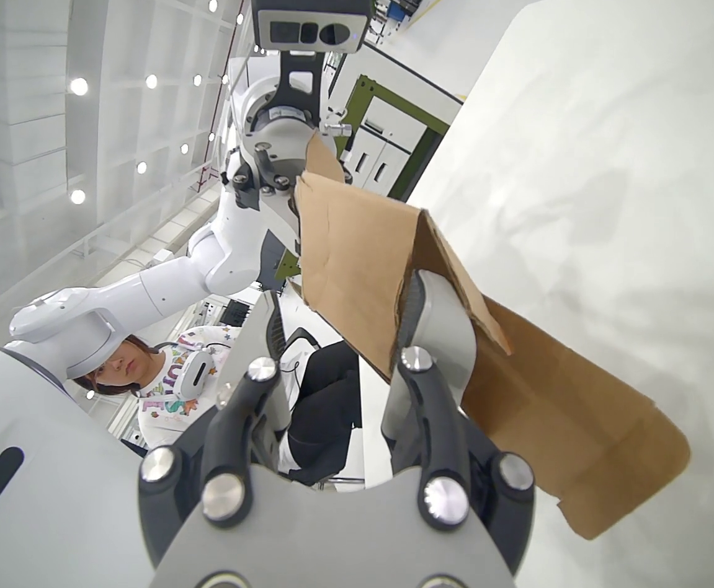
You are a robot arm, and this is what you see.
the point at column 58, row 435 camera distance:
309 mm
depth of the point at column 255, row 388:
77 mm
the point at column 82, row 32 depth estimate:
2842 mm
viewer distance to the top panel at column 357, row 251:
130 mm
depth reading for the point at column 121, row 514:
328 mm
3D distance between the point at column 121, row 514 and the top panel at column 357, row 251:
455 mm
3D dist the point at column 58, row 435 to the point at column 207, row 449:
420 mm
